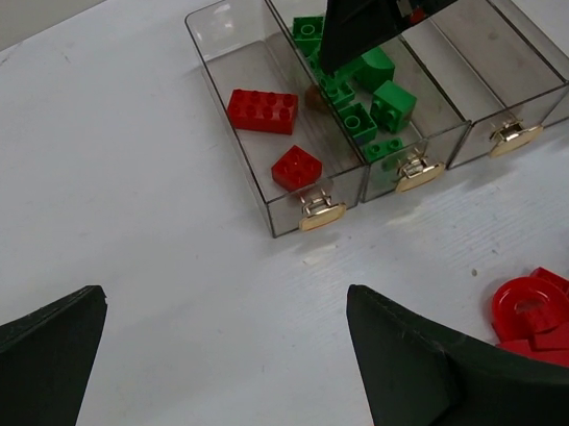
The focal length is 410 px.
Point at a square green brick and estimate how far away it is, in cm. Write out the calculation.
Pixel: (354, 116)
Edge pixels: (348, 106), (370, 140)
Span in the image = √((370 − 348)² + (140 − 106)²) = 40 px
Actual span ≈ 3.8 cm
Depth = focal length × actual span / span in the image = 410 × 3.8 / 40 = 39.0 cm
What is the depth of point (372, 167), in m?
0.297
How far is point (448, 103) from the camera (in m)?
0.367
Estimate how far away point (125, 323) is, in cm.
34.8
